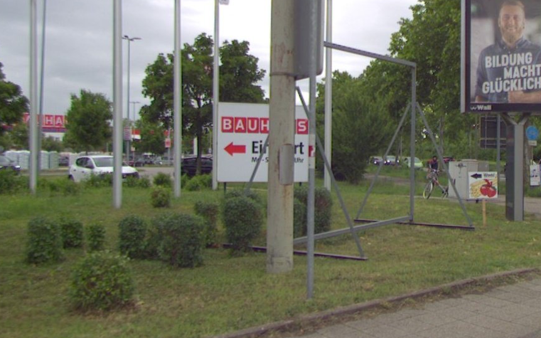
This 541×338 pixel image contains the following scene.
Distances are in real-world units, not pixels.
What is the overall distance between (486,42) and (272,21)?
8607 millimetres

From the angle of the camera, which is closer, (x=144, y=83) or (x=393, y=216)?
(x=393, y=216)

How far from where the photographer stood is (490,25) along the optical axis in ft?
45.9

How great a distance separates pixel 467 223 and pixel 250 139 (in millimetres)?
7015

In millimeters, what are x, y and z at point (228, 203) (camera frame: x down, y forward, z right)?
(461, 8803, -557)

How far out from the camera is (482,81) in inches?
551

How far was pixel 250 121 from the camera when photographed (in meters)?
16.6

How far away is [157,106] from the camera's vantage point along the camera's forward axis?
1206 inches

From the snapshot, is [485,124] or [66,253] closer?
[66,253]

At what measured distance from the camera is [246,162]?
16.5 metres

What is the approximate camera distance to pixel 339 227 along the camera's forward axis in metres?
11.6

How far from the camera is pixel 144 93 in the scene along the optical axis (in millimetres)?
31364

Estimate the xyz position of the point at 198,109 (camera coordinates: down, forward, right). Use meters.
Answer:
(-2.69, 29.75, -3.27)

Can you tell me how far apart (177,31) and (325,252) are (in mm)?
11842

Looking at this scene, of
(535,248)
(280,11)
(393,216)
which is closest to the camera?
(280,11)

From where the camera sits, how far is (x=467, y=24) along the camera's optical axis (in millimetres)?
14019

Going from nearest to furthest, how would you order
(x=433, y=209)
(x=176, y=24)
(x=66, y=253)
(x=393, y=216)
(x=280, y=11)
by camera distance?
1. (x=280, y=11)
2. (x=66, y=253)
3. (x=393, y=216)
4. (x=433, y=209)
5. (x=176, y=24)

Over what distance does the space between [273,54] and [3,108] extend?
33.3 m

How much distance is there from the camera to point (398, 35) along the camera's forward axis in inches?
1855

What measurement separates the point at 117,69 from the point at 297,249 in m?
7.35

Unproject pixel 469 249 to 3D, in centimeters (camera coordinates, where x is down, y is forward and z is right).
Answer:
(110, 857, 282)

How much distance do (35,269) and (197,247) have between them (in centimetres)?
241

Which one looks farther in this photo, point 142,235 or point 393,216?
point 393,216
